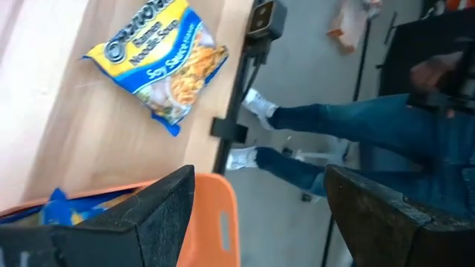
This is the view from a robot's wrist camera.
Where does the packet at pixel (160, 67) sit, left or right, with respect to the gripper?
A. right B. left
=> B.
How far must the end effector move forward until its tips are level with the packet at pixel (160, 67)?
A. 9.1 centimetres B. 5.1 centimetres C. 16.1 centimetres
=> C.
